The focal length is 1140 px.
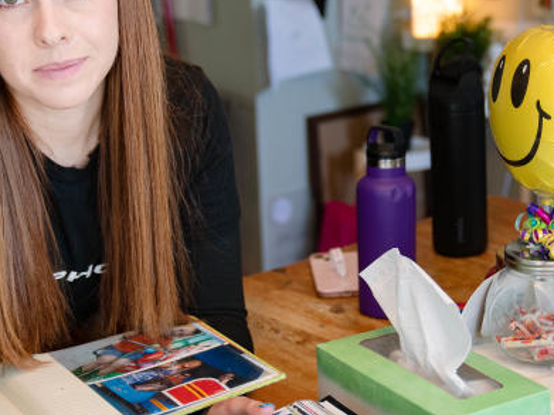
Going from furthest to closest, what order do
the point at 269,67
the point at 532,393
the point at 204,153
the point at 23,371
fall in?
1. the point at 269,67
2. the point at 204,153
3. the point at 23,371
4. the point at 532,393

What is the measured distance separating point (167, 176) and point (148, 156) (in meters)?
0.04

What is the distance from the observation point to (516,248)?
1.22 meters

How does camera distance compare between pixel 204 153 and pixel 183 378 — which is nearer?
pixel 183 378

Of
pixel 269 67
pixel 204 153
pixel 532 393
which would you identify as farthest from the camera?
pixel 269 67

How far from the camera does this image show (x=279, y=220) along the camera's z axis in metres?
3.58

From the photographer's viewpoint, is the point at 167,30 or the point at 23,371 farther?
the point at 167,30

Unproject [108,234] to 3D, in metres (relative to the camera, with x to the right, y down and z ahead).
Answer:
(-0.21, 0.03, 1.45)

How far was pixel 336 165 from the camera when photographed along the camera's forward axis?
3.62 meters

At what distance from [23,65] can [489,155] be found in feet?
5.65

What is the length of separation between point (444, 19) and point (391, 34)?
30 cm

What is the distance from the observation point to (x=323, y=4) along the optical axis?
346cm

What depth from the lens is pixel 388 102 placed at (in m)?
3.54

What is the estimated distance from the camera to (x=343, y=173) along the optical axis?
3.65 metres

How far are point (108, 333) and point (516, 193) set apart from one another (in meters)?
1.74

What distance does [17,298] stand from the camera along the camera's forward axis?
136 cm

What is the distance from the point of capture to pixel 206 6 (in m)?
3.59

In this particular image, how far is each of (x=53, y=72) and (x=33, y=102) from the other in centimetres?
9

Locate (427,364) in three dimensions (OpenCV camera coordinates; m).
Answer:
(0.15, 0.15, 1.10)

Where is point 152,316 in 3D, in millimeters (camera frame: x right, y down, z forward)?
(-148, 130, 1376)

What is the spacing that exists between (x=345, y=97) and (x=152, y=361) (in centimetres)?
245

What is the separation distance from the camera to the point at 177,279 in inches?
57.7
